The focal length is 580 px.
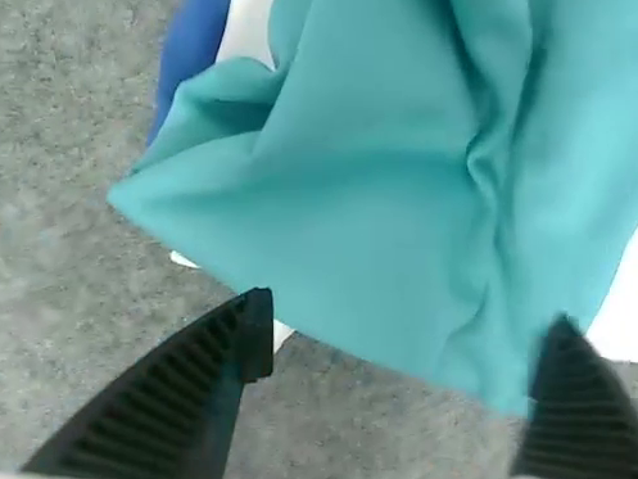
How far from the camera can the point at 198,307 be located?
24.0 cm

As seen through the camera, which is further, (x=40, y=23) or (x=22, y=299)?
(x=22, y=299)

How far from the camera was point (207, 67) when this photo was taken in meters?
0.186

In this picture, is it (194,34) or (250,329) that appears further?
(194,34)

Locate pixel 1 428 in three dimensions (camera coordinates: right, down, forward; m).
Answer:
(-0.139, 0.083, 0.257)

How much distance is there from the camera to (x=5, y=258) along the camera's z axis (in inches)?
9.27

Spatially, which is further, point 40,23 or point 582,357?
point 40,23

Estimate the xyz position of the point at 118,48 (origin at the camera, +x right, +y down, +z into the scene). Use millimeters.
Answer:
(-75, -71, 213)

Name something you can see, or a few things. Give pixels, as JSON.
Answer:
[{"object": "teal shirt", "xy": [443, 136]}]

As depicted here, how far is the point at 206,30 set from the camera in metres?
0.187

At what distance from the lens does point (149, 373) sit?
3.95 inches

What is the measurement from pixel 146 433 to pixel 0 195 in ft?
0.582

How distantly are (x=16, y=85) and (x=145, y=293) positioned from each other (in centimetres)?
9.4

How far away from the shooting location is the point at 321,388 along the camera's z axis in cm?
24.9

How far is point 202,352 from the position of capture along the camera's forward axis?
0.108m

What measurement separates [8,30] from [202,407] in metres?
0.183

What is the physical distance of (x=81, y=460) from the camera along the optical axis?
0.082 metres

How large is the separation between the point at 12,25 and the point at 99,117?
0.148 ft
